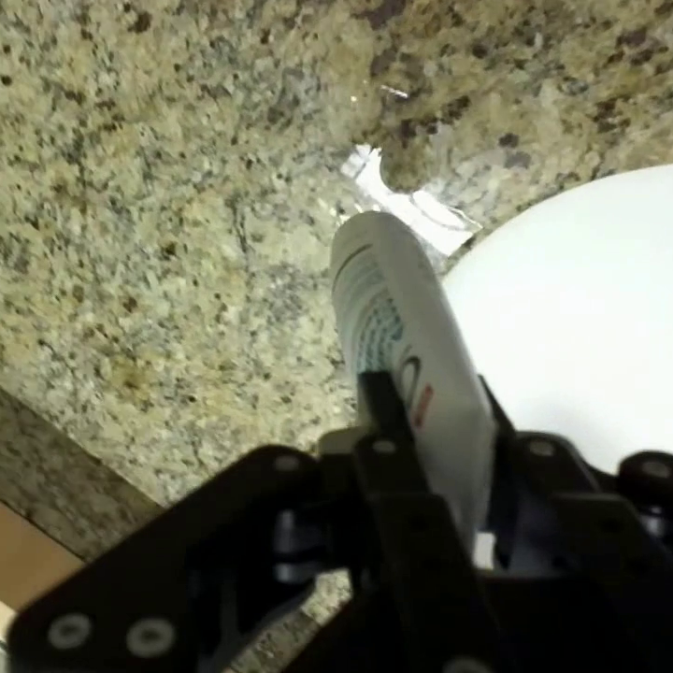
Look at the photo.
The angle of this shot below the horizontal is 65°.
